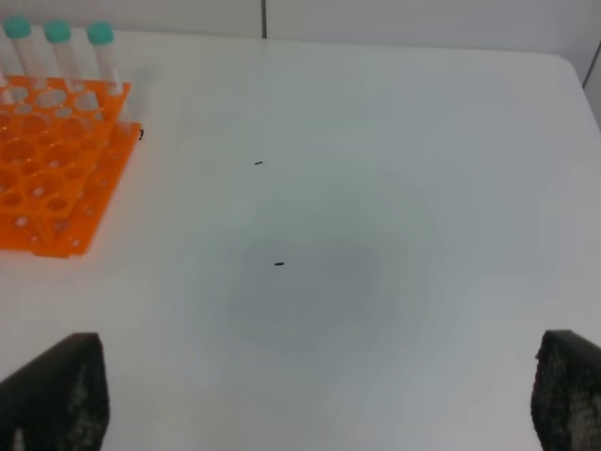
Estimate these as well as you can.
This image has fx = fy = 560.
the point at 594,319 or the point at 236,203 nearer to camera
The point at 594,319
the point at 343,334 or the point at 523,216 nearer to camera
The point at 343,334
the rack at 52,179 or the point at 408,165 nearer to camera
The rack at 52,179
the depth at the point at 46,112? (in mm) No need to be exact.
Approx. 487 millimetres
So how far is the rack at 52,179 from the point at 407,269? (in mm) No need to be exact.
Approx. 293 millimetres
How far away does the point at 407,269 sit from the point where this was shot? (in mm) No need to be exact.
Approx. 458 millimetres
